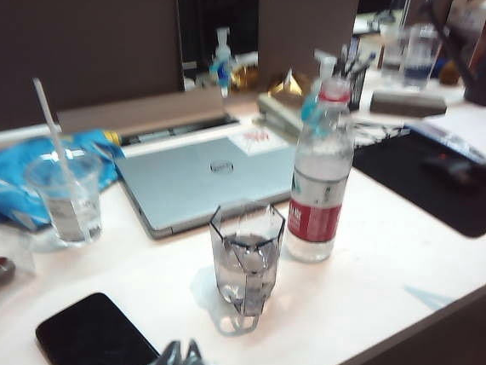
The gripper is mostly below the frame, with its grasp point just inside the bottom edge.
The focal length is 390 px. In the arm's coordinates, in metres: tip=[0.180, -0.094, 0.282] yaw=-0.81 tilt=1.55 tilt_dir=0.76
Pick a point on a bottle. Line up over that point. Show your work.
Bottle: pixel (317, 178)
Spot straight below the gripper: below the image
Gap right in the image ≈ 0.110 m
Gap up in the image ≈ 0.325 m
Image right, in the arm's axes = (cos(yaw), sin(yaw)) = (cos(-0.81), sin(-0.81)) = (0.689, -0.724)
Image up, in the arm's axes = (-sin(yaw), cos(yaw)) = (0.724, 0.689)
Move = gap right × image right + gap up × image up = 0.110 × (0.689, -0.724) + 0.325 × (0.724, 0.689) = (0.311, 0.144) m
Goal = tip + move = (0.180, -0.094) + (0.311, 0.144) = (0.491, 0.050) m
Length of the move = √(0.311² + 0.144²) = 0.343 m
Lined up to begin with (within 0.02 m)? 0.343 ≥ 0.02, so no
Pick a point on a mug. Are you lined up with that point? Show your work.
Mug: pixel (247, 261)
Spot straight below the gripper: below the image
Gap right in the image ≈ 0.027 m
Gap up in the image ≈ 0.231 m
Image right, in the arm's axes = (cos(yaw), sin(yaw)) = (cos(-0.81), sin(-0.81)) = (0.689, -0.724)
Image up, in the arm's axes = (-sin(yaw), cos(yaw)) = (0.724, 0.689)
Move = gap right × image right + gap up × image up = 0.027 × (0.689, -0.724) + 0.231 × (0.724, 0.689) = (0.186, 0.140) m
Goal = tip + move = (0.180, -0.094) + (0.186, 0.140) = (0.366, 0.046) m
Length of the move = √(0.186² + 0.140²) = 0.233 m
Lined up (within 0.02 m)? 0.233 ≥ 0.02, so no
